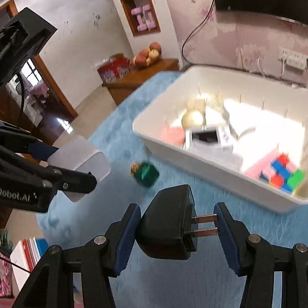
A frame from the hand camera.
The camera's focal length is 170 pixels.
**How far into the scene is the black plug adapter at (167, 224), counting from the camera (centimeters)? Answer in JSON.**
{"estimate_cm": 9.0}

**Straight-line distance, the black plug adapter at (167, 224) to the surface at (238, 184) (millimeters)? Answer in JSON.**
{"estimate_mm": 155}

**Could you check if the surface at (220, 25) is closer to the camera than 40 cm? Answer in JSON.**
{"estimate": false}

